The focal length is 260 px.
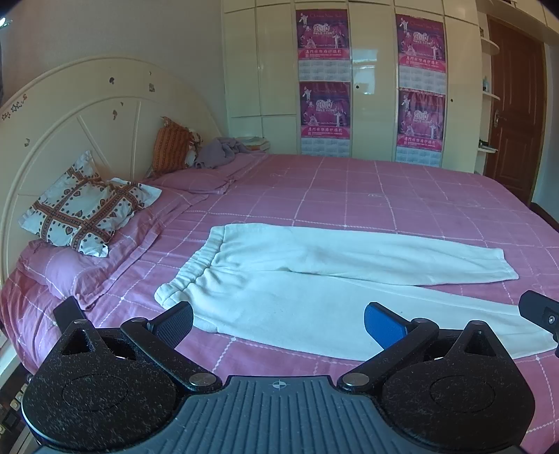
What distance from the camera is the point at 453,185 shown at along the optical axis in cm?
106.4

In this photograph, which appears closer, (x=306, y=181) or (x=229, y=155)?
(x=306, y=181)

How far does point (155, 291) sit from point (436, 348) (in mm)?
582

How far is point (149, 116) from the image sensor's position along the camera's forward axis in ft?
3.58

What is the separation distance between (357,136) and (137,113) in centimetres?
155.1

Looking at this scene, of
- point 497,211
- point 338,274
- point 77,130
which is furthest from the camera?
point 497,211

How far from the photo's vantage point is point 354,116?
1.78 m

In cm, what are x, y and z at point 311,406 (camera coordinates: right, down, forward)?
(0.8, 3.9, 5.3)

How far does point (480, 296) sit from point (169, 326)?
0.63m

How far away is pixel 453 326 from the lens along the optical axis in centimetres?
40.5

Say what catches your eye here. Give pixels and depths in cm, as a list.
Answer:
- cream headboard (87, 112): 73.5 cm
- pink checked bedspread (384, 189): 102.2 cm
- heart-patterned pillow (84, 206): 64.4 cm
- white pants (314, 279): 55.7 cm
- orange cushion (171, 147): 116.3 cm

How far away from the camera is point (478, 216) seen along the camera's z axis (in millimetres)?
764

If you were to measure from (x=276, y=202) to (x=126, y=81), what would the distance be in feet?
3.01

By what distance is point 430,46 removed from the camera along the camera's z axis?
1.29 m

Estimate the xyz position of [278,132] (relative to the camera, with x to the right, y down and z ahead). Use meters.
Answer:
(-0.003, -0.881, 1.993)

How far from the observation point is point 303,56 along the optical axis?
5.290ft

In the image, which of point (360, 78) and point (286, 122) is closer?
point (360, 78)

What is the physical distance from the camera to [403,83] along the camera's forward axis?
153.5 centimetres
